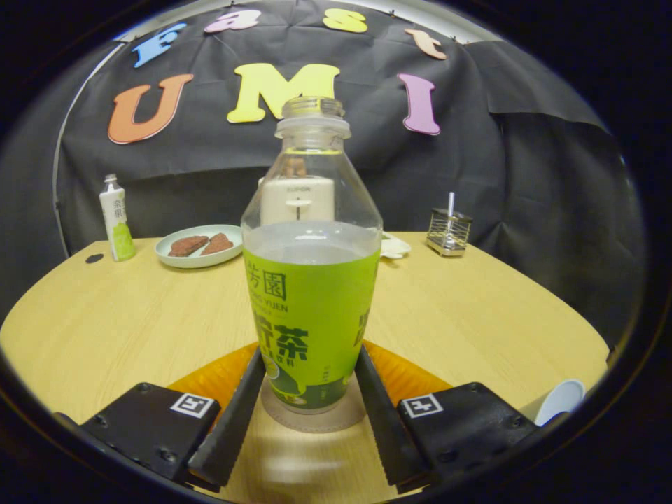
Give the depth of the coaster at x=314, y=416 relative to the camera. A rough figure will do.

12 cm

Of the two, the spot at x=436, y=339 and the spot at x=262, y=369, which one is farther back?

the spot at x=436, y=339

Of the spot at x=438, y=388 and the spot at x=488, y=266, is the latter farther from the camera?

yes

